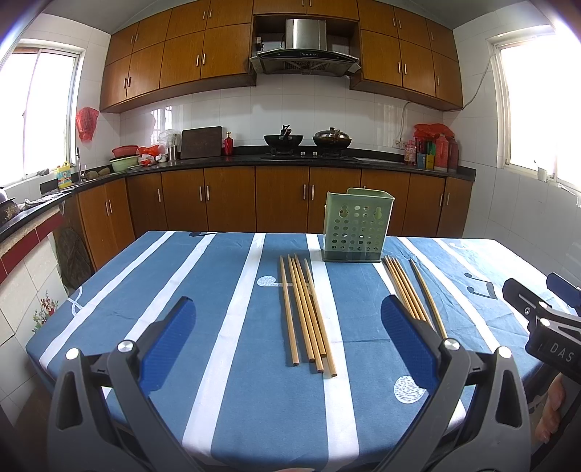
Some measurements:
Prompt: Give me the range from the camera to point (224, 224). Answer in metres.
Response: ~1.66 m

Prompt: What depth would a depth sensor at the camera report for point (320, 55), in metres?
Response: ~1.28 m

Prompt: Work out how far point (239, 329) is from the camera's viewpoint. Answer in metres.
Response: ~0.27 m

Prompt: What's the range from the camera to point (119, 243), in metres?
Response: ~1.46 m

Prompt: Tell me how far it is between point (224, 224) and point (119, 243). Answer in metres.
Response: ~0.94 m

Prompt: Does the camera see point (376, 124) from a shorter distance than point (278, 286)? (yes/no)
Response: no

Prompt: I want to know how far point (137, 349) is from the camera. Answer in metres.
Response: ~0.06 m

